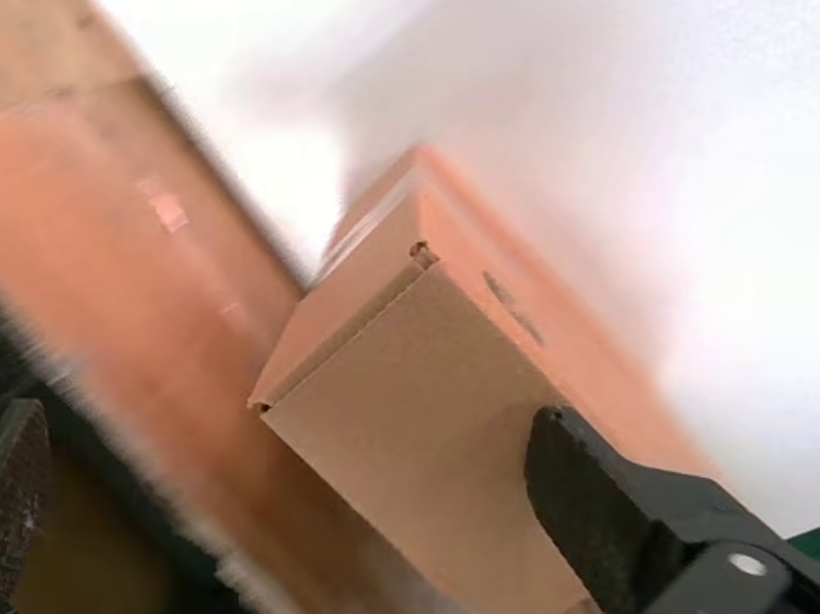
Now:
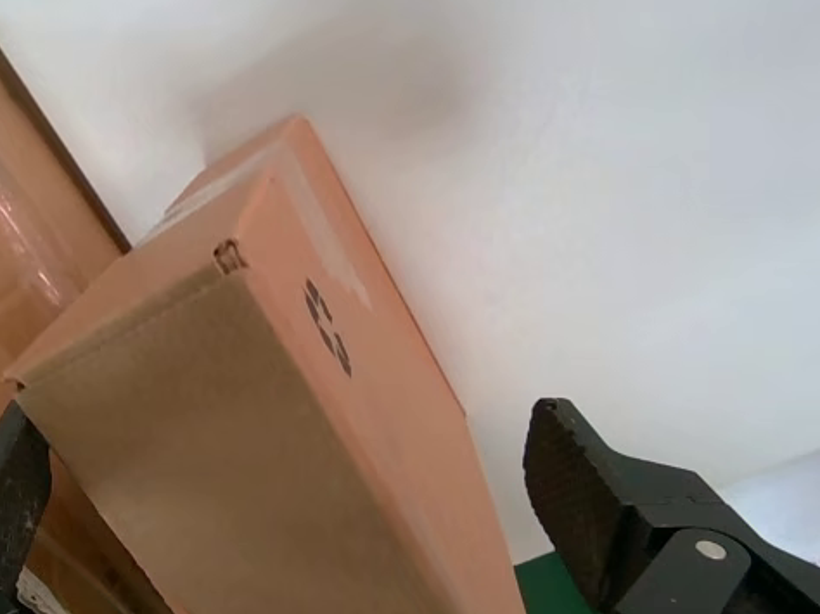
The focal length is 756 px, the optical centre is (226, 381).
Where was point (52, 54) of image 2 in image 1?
[222, 106]
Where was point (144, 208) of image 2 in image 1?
[311, 236]
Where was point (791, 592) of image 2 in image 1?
on the gripper
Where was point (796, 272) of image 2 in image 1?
out of view
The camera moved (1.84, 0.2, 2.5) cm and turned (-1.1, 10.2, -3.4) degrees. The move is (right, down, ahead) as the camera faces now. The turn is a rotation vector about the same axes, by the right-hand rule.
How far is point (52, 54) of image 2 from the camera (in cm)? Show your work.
Match in image 1: (222, 106)
Lens distortion: small
Without the rotation = (222, 106) rotated by (1.1, -10.2, 3.4) degrees = (103, 81)
Parallax in x = 103 - 52 = 51 px
Pixels from centre = 103 - 226 = -123 px
Depth = (focal length · move right - pixels from centre · move ahead) / parallax = (756 · 1.84 - (-123) · 2.5) / 51 = (1391.04 - (-307.5)) / 51 = 1698.54 / 51 = 33.3 cm
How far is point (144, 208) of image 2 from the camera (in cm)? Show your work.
Match in image 1: (311, 236)
Lens distortion: small
Without the rotation = (311, 236) rotated by (1.1, -10.2, 3.4) degrees = (185, 223)
Parallax in x = 185 - 144 = 41 px
Pixels from centre = 185 - 226 = -41 px
Depth = (focal length · move right - pixels from centre · move ahead) / parallax = (756 · 1.84 - (-41) · 2.5) / 41 = (1391.04 - (-102.5)) / 41 = 1493.54 / 41 = 36.4 cm
